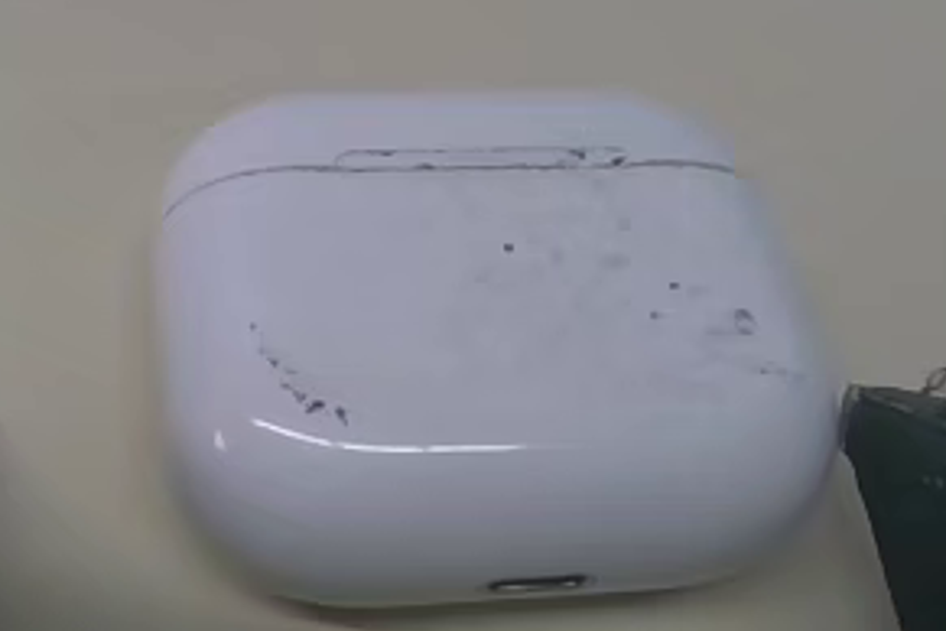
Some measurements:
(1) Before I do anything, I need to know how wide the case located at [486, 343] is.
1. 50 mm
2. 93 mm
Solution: 1.
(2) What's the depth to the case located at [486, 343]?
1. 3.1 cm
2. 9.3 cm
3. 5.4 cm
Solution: 2.
